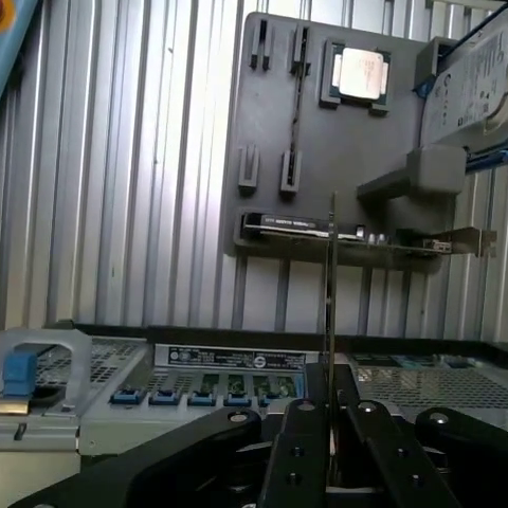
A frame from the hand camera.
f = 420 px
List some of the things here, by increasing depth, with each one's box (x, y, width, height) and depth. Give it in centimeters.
gray plastic holder: [357, 145, 110, 56]; 24.9 cm
gray plastic holder: [413, 37, 44, 61]; 36.0 cm
CPU processor: [320, 40, 72, 75]; 36.5 cm

